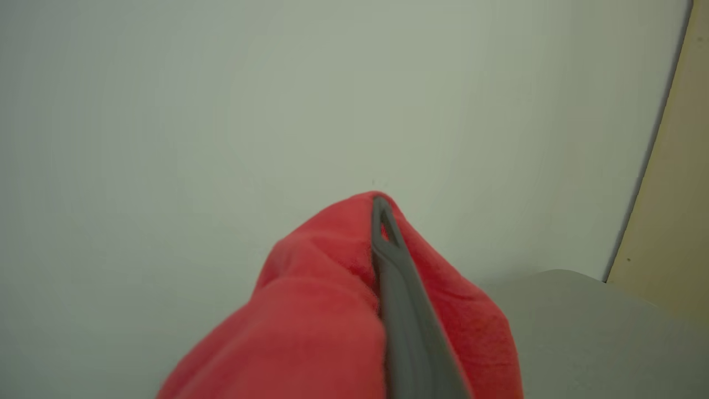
Operator: How far is point column 492, row 41 away from the pale wall near column 221, row 110?
Robot: 0.508 m.
Operator: For this image, determine the depth of point column 492, row 41.
Robot: 0.519 m.
Operator: At what distance from the camera does the pale wall near column 221, row 110 appear?
Robot: 0.379 m.
